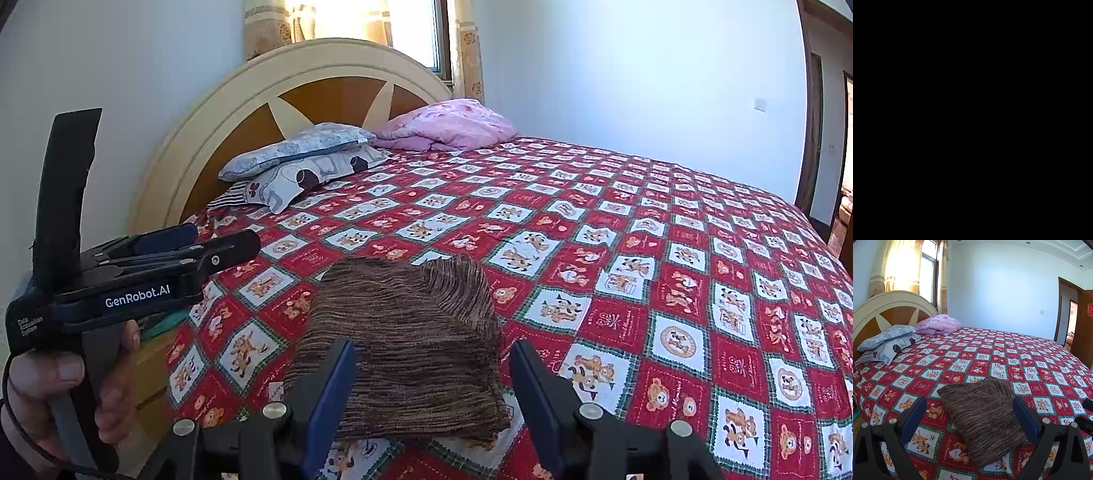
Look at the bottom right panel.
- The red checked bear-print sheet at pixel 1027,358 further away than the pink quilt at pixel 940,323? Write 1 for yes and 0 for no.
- 0
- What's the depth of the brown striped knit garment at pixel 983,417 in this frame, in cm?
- Its depth is about 23.8 cm.
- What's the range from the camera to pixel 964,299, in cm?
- It's about 219.6 cm away.
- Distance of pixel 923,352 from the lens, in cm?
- It's about 69.9 cm away.
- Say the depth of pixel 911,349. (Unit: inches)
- Estimated at 29.6 in.
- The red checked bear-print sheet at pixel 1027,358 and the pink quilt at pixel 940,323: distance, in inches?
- roughly 38.2 in
